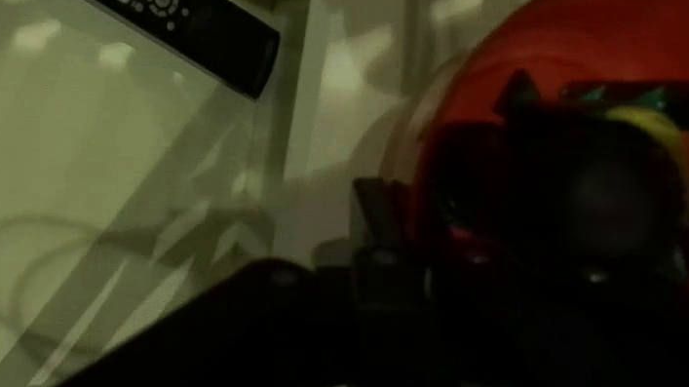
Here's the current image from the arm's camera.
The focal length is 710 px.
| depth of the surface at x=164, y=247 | 600 mm |
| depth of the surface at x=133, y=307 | 589 mm |
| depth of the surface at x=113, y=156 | 549 mm |
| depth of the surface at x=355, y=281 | 124 mm |
